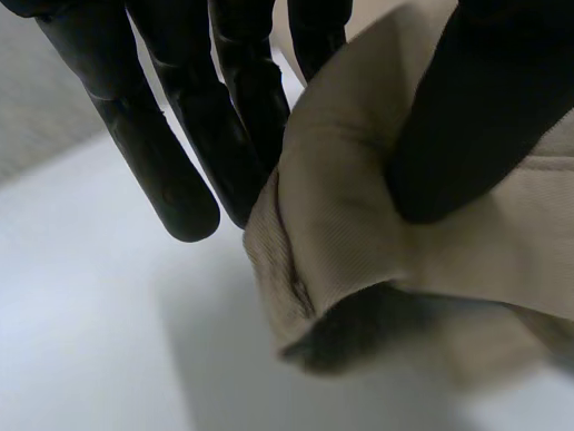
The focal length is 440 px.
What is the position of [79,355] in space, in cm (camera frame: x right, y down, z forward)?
(-13.3, 9.0, 28.0)

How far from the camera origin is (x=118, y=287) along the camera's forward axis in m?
0.32

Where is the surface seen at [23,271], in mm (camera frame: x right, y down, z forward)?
(-218, 46, 367)

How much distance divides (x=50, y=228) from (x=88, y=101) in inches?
8.03

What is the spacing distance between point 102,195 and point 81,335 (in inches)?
7.25

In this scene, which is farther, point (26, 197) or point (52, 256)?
point (26, 197)

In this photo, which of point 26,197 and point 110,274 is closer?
point 110,274

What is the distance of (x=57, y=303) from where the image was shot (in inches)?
12.73

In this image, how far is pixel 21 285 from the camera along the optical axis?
0.35 meters

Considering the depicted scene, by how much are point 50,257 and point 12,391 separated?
0.12 meters

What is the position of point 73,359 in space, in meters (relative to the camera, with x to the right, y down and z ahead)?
(-0.136, 0.092, 0.280)

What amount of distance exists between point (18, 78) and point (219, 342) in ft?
1.43

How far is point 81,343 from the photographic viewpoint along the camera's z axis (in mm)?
288

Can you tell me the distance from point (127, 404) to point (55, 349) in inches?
3.27

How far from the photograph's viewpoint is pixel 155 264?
0.33 m

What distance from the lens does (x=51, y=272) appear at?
355mm

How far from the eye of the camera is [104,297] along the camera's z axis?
0.31m

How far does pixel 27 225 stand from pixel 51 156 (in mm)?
152

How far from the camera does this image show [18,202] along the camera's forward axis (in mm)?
489

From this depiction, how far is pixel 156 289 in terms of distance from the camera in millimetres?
308
